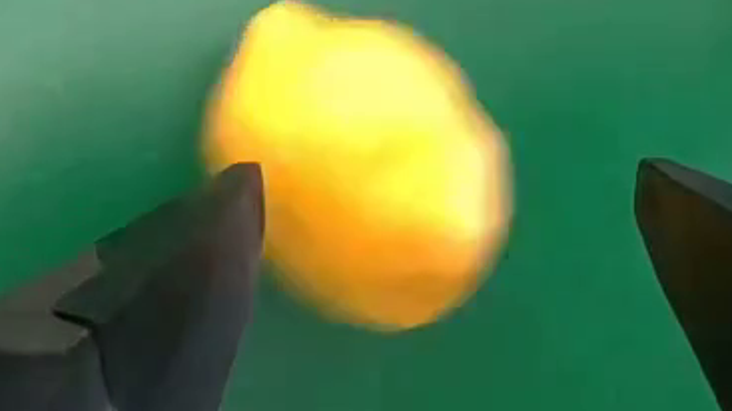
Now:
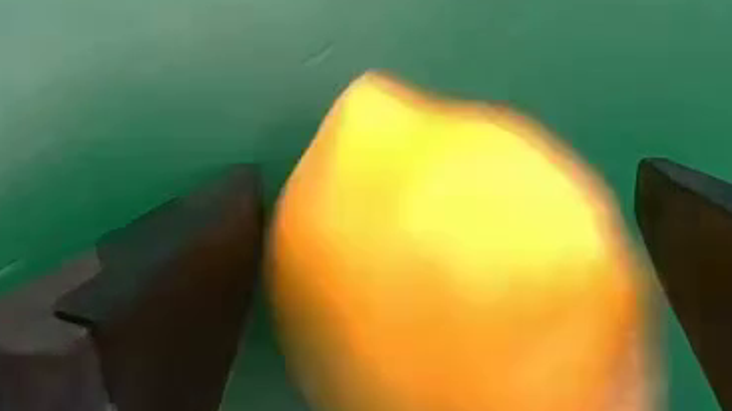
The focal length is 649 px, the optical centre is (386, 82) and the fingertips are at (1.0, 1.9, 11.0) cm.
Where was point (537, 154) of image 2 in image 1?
[418, 62]
